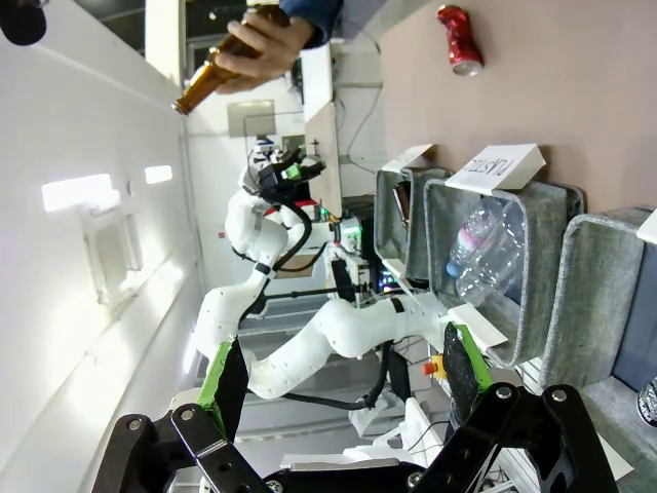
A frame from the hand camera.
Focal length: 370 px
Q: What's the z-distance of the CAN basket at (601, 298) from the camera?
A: 0.33 m
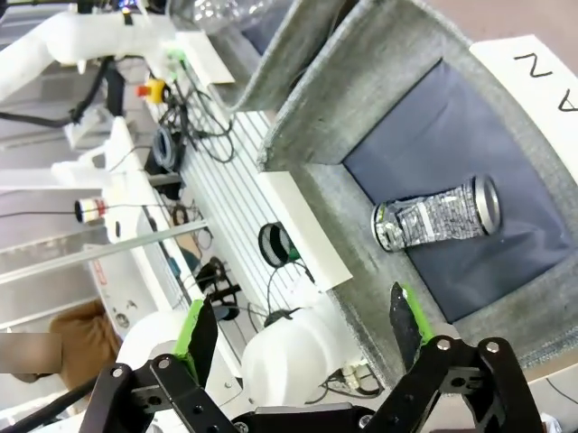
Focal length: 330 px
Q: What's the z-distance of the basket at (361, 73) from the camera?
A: 0.28 m
